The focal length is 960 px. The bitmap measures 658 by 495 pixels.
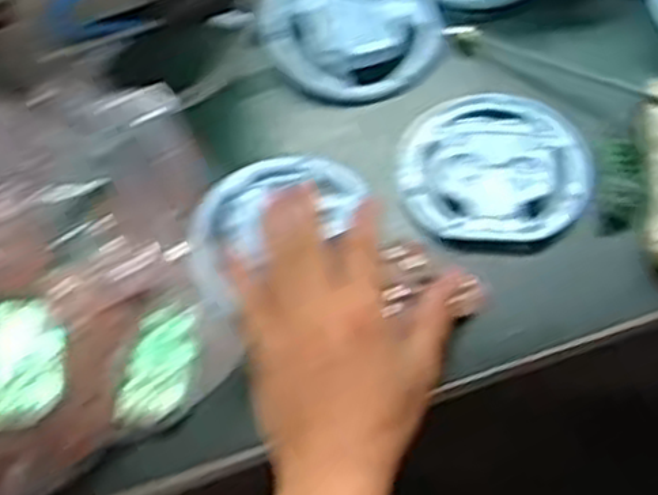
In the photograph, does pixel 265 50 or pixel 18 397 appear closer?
pixel 18 397

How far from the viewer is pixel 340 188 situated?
0.558 meters

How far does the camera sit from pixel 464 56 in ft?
2.014

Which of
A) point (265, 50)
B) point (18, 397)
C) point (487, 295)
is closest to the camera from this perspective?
point (18, 397)

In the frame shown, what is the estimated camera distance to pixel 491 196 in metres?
0.558

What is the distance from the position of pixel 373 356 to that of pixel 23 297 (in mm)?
180

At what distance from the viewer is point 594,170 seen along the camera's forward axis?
558 millimetres

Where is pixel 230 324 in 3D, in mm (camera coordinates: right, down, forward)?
(-50, 40, 515)

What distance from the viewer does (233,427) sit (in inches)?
20.01

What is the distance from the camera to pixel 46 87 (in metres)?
0.525

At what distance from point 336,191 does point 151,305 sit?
0.392 feet

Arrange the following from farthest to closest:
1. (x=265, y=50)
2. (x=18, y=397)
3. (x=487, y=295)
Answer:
(x=265, y=50) → (x=487, y=295) → (x=18, y=397)

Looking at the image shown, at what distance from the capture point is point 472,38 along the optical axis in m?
0.623

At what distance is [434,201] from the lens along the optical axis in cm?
55.7

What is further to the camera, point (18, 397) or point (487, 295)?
point (487, 295)

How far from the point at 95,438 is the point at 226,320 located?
8.5cm

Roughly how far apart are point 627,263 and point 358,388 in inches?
7.42

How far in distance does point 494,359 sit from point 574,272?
7.3 centimetres

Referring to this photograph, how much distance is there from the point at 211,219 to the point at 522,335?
0.188m

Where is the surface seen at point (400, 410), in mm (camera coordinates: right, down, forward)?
(36, 80, 475)

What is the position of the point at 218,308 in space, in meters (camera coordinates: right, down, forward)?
(-0.057, 0.032, 0.524)

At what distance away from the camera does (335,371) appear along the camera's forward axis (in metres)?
0.462
